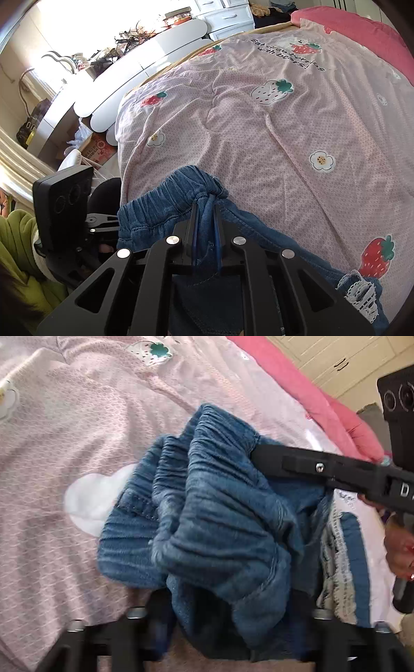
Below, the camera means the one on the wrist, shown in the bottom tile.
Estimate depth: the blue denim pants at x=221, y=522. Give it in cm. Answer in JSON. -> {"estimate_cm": 7.5}
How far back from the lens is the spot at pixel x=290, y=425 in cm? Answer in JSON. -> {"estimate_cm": 46.5}
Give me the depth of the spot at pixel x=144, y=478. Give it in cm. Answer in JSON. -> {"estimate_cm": 10.6}
